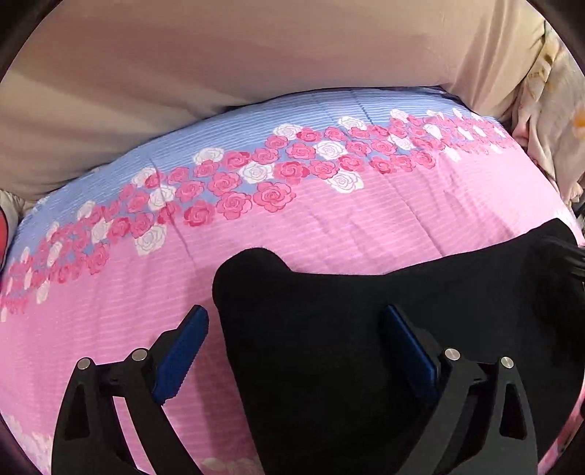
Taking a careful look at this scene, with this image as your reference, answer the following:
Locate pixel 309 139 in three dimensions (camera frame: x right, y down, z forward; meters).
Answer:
(0.018, -0.125, 0.246)

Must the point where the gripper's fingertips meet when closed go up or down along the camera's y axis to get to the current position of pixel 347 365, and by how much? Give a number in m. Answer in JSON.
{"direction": "down", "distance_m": 0.027}

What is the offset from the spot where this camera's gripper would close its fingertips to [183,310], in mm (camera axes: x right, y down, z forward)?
(-77, 11, 11)

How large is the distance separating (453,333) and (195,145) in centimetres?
32.8

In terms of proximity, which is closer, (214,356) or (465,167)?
(214,356)

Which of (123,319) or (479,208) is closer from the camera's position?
(123,319)

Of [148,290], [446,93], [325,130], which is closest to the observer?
[148,290]

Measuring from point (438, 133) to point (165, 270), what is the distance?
0.396 m

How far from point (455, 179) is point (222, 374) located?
0.301m

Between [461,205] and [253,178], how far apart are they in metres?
0.220

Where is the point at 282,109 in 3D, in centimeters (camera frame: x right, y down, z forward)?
(-1.6, -19.1, 27.8)

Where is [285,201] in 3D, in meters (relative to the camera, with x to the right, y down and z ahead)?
(-0.007, -0.038, 0.194)

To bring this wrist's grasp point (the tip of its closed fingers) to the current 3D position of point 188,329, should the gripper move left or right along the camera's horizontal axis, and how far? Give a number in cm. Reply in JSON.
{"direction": "left", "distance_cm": 5.0}

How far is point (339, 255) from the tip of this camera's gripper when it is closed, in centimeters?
5.6

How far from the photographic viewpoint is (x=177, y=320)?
137mm

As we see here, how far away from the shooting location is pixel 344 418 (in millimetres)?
86

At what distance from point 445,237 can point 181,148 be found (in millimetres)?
315

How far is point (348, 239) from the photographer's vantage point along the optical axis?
17.2cm

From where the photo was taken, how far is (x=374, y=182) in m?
0.206

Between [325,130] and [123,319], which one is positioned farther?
[325,130]

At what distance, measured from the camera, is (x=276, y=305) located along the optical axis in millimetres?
121

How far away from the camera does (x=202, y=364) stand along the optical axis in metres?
0.121

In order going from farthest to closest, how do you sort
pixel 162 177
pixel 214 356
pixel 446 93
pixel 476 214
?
pixel 446 93 → pixel 162 177 → pixel 476 214 → pixel 214 356

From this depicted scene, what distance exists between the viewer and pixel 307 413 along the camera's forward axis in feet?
0.292

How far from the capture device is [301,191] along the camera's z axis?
0.658ft

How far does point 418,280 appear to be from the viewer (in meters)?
0.141

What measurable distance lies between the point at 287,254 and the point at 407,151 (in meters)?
0.203
